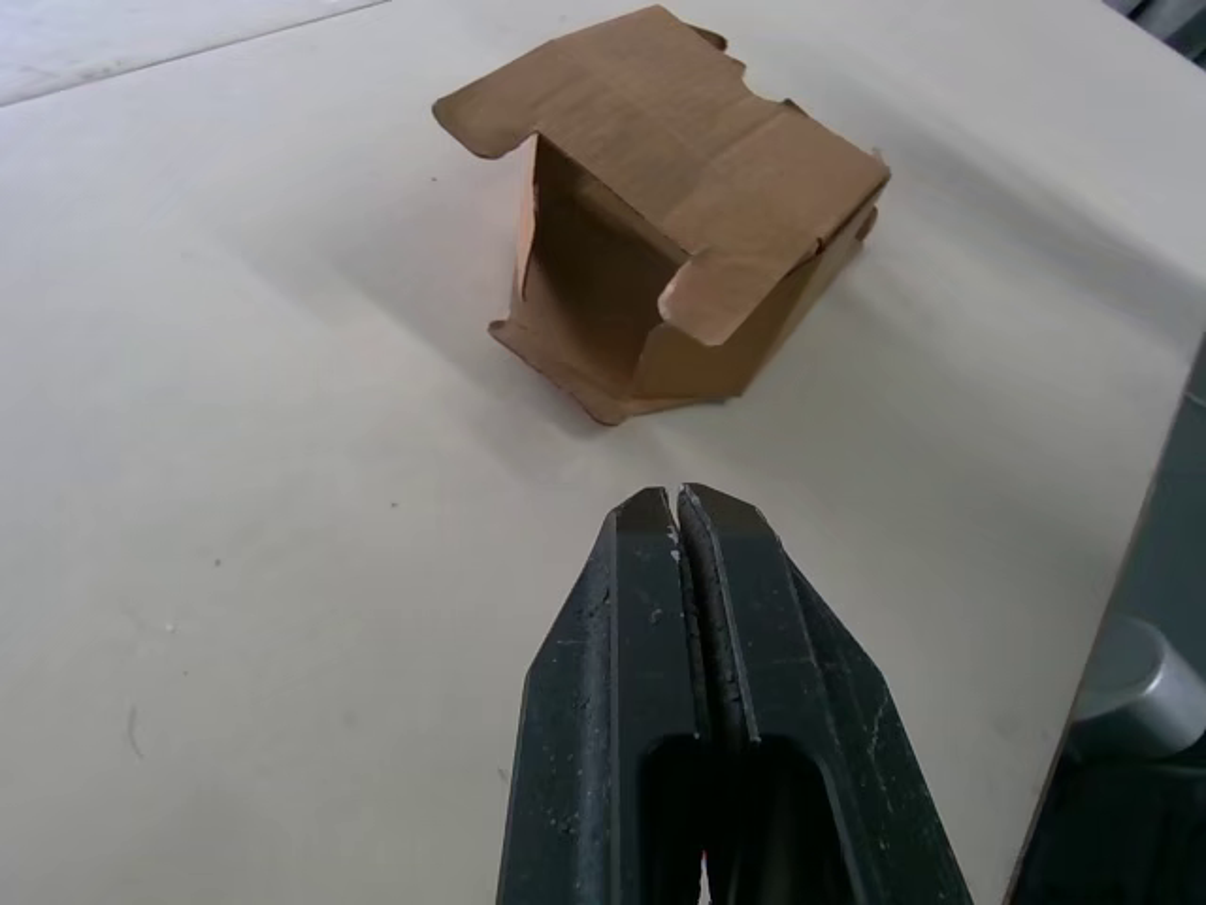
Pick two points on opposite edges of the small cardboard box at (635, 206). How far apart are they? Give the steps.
True span ≈ 12.2 cm
Edge pixels: (479, 80), (788, 330)
Apparent span = sqrt((788 - 479)^2 + (330 - 80)^2) = 397 px
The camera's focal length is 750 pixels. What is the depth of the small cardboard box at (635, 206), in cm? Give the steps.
Depth = focal length * true span / apparent span = 750 * 12.2 / 397 = 23.0 cm
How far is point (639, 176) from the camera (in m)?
0.213
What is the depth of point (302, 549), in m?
0.190
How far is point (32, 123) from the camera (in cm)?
24.5
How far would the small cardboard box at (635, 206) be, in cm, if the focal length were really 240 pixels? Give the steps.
Depth = focal length * true span / apparent span = 240 * 12.2 / 397 = 7.4 cm
